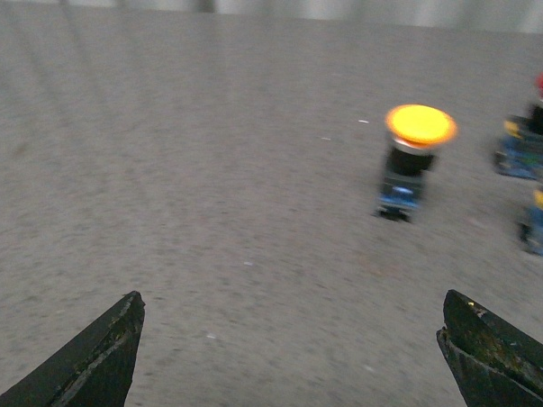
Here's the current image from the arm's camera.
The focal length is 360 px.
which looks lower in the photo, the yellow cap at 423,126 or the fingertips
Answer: In the photo, the fingertips appear lower than the yellow cap at 423,126.
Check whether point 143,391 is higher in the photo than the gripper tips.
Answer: No.
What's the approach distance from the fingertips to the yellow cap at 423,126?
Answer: Looks like 15.3 cm.
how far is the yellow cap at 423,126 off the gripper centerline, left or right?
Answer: Just about 10.1 cm to the right.
